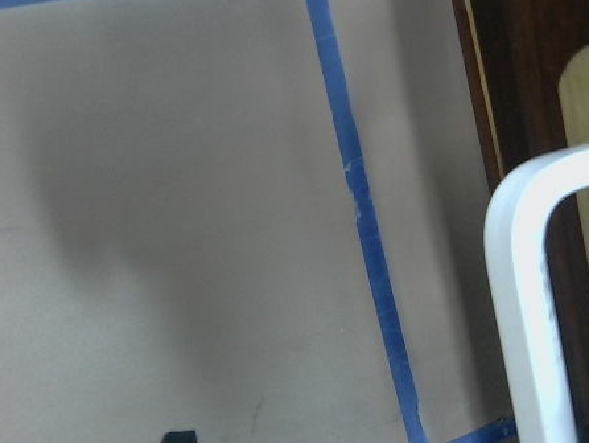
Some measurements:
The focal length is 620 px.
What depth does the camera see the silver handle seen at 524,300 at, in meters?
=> 0.141
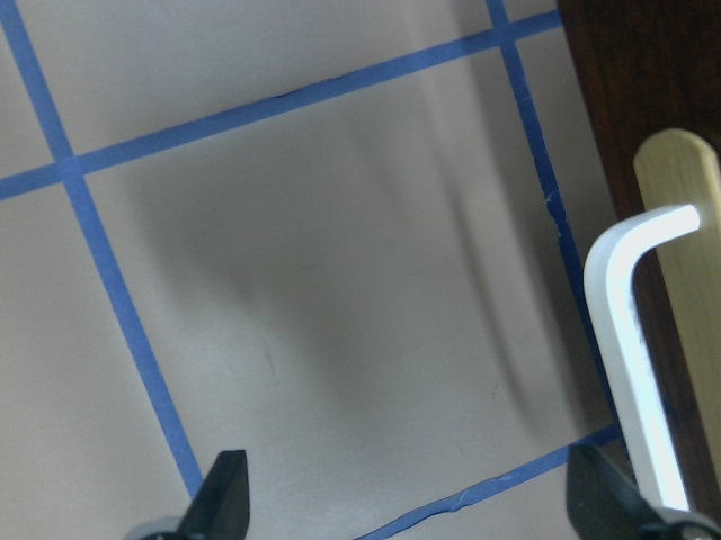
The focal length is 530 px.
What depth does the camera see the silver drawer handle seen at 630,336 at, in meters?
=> 0.172
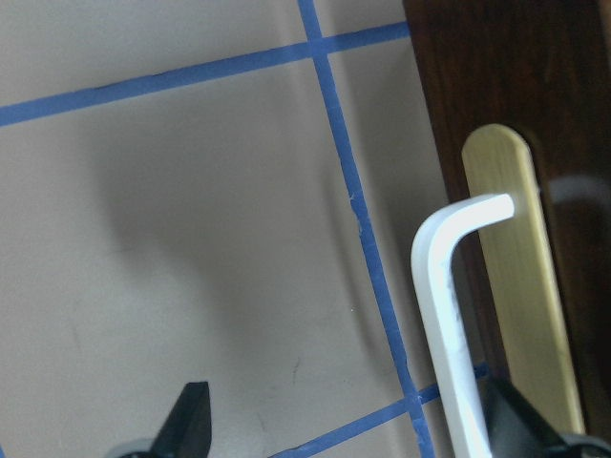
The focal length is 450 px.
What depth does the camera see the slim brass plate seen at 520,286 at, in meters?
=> 0.177
